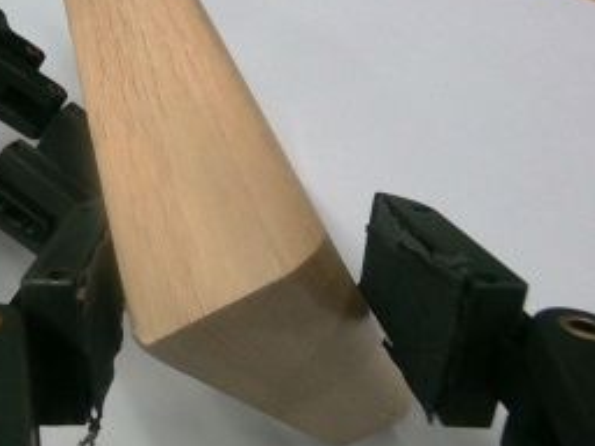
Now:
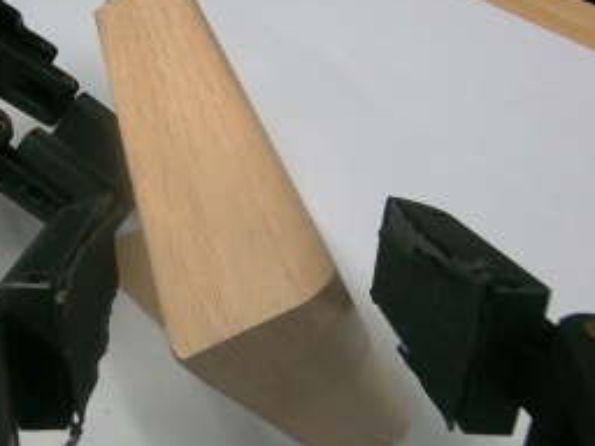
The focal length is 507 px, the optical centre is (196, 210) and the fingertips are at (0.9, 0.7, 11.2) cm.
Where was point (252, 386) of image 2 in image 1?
[235, 373]
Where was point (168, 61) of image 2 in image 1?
[134, 8]
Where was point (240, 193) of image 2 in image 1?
[213, 150]
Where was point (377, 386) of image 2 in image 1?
[376, 366]
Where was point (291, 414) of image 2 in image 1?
[282, 399]
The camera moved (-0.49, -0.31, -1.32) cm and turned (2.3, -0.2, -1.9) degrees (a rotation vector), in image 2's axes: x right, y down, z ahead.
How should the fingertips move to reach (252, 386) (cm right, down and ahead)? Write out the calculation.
In image 1: (235, 373)
Lens distortion: small
With the camera's turn undone = (235, 373) rotated by (-2.3, 0.2, 1.9) degrees = (231, 397)
Parallax in x = 231 - 252 = -21 px
Pixels from centre = 231 - 196 = 35 px
Depth = (focal length * move right - pixels from centre * move ahead) / parallax = (507 * (-0.49) - 35 * (-1.32)) / (-21) = (-248.43 - (-46.2)) / (-21) = -202.23 / (-21) = 9.6 cm
Right of the camera = (x - centre x) * depth / focal length = (252 - 196) * 9.6 / 507 = 1.1 cm
Down from the camera = (y - centre y) * depth / focal length = (386 - 210) * 9.6 / 507 = 3.3 cm
Offset = (right, down, depth) - fingertips = (1.1, 3.3, 9.6) - (0.9, 0.7, 11.2) = (0.2, 2.6, -1.6) cm
Between the fingers? no
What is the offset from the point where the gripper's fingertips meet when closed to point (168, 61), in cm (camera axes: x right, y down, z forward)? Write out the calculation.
In image 1: (134, 8)
Lens distortion: small
With the camera's turn undone = (134, 8) rotated by (-2.3, 0.2, 1.9) degrees = (143, 29)
Parallax in y = 29 - 61 = -32 px
Pixels from centre = 29 - 210 = -181 px
Depth = (focal length * move down - pixels from centre * move ahead) / parallax = (507 * (-0.31) - (-181) * (-1.32)) / (-32) = (-157.17 - 238.92) / (-32) = -396.09 / (-32) = 12.4 cm
Right of the camera = (x - centre x) * depth / focal length = (168 - 196) * 12.4 / 507 = -0.7 cm
Down from the camera = (y - centre y) * depth / focal length = (61 - 210) * 12.4 / 507 = -3.6 cm
Offset = (right, down, depth) - fingertips = (-0.7, -3.6, 12.4) - (0.9, 0.7, 11.2) = (-1.6, -4.3, 1.2) cm
Between the fingers? no
